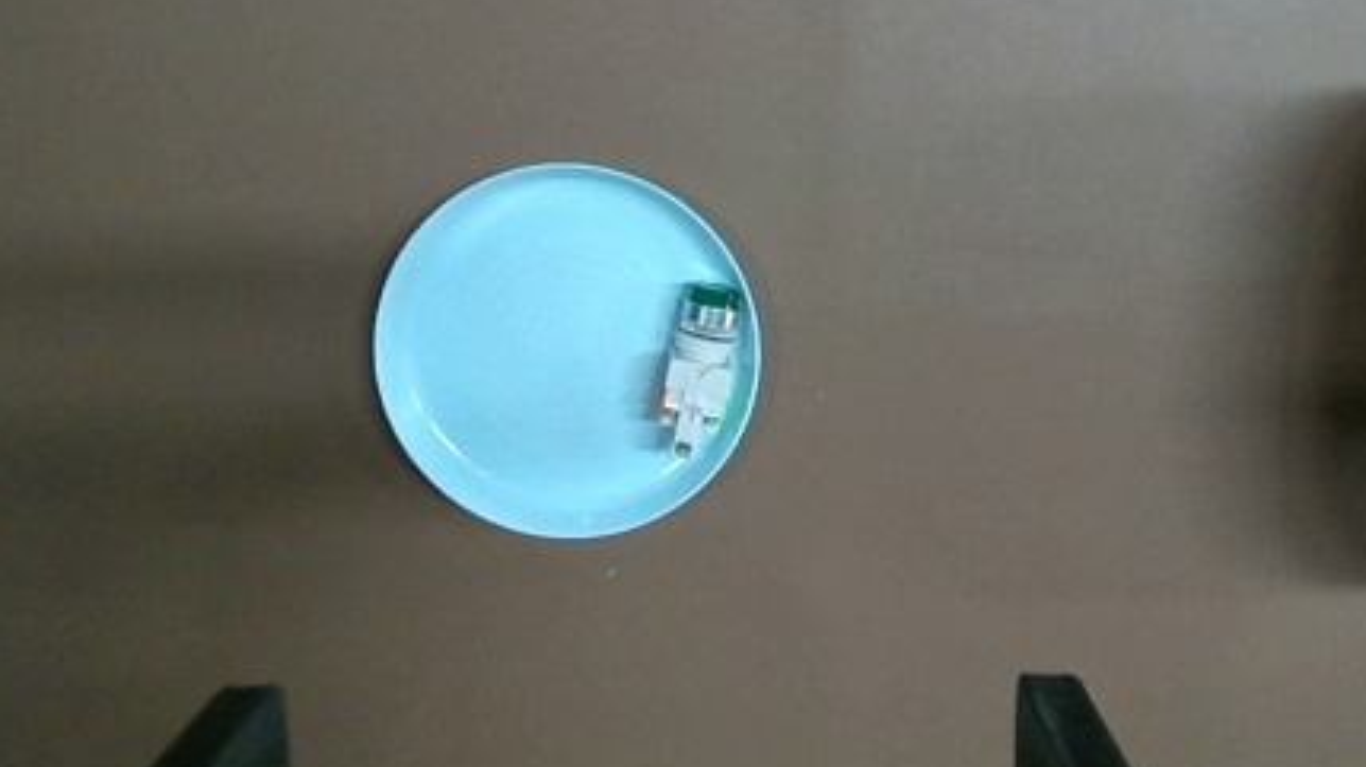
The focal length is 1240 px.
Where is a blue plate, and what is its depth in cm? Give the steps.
Position in the image: (530, 294)
Endpoints: (374, 350), (759, 350)
Span in the image = 759 − 374 = 385 px
True span ≈ 18.5 cm
Distance = focal length × true span / span in the image = 1240 × 18.5 / 385 = 59.6 cm
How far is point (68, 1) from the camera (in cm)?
57.6
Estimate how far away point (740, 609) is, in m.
0.629
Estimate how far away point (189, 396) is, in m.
0.606
